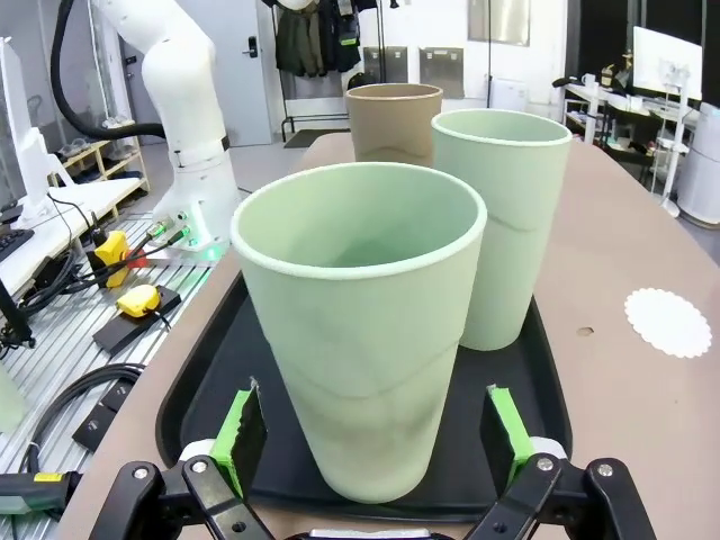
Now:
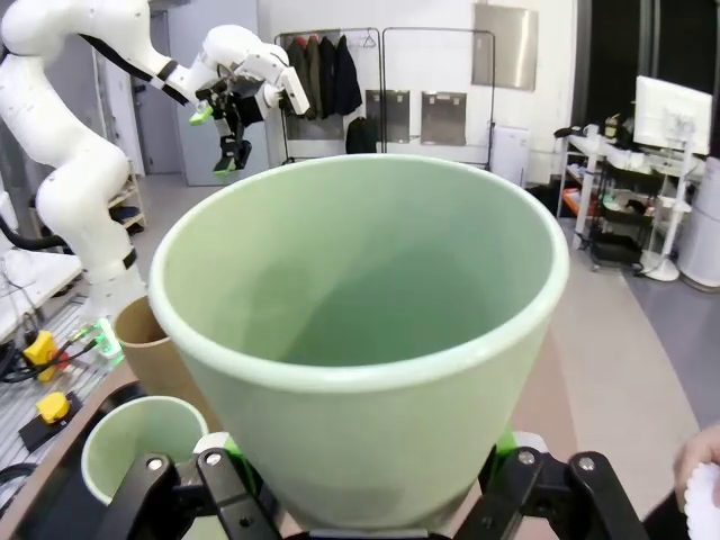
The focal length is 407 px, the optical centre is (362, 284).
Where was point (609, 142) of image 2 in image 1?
[606, 90]
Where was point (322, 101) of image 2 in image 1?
[323, 59]
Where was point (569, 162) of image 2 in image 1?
[569, 109]
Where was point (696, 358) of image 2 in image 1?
hidden
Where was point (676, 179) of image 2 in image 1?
[674, 123]
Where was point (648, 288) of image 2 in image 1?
hidden
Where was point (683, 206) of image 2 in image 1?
[681, 147]
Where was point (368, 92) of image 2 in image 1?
[366, 49]
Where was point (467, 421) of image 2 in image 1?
on the gripper
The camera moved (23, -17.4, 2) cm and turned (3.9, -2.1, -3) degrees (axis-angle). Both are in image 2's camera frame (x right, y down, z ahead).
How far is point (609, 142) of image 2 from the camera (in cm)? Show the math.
Same point in image 1: (606, 90)
Lens distortion: too large to triangulate
Estimated depth ≈ 238.7 cm
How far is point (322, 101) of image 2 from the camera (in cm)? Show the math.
Same point in image 1: (323, 59)
Lens distortion: too large to triangulate
Estimated depth ≈ 346.0 cm
